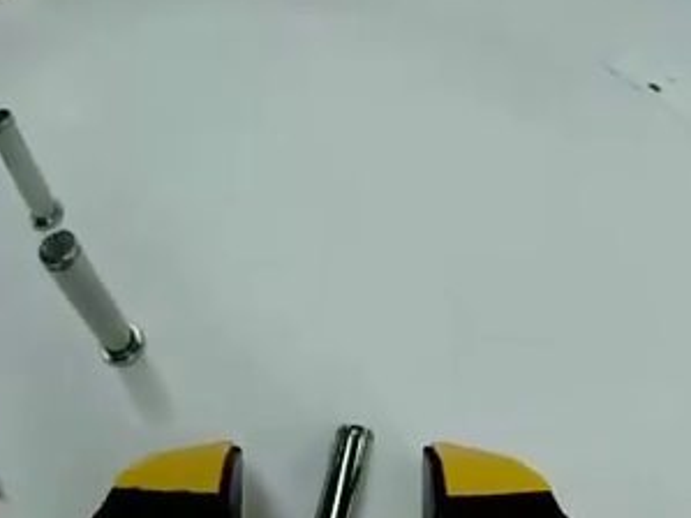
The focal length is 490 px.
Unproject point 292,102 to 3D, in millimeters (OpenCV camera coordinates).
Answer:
(-27, -82, 248)

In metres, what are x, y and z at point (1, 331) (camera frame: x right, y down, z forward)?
(-0.134, 0.030, 0.156)

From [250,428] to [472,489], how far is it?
79 mm

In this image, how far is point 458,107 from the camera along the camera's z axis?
9.95 inches

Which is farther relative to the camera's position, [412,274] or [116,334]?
[412,274]

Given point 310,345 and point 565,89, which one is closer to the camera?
point 310,345

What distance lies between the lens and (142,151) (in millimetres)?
221

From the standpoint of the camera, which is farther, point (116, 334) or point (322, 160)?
point (322, 160)

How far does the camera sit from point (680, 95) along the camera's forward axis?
0.293m

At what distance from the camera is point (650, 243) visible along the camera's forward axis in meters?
0.200

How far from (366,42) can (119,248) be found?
20.4 cm

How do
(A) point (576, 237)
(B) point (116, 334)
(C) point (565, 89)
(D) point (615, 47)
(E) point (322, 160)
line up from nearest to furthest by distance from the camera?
(B) point (116, 334), (A) point (576, 237), (E) point (322, 160), (C) point (565, 89), (D) point (615, 47)

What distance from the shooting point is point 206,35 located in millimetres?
294

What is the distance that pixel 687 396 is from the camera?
153 millimetres

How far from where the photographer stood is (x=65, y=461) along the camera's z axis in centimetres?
13.1

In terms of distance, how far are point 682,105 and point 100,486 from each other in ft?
1.326

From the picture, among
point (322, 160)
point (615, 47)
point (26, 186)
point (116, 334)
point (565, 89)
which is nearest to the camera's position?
point (116, 334)

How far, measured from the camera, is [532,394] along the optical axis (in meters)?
0.156

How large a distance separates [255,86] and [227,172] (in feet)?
0.232

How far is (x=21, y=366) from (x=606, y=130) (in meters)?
0.313

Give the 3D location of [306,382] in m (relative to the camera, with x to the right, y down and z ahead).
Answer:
(-0.012, 0.040, 0.156)

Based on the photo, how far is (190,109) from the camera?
243mm

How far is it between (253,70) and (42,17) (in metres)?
0.235
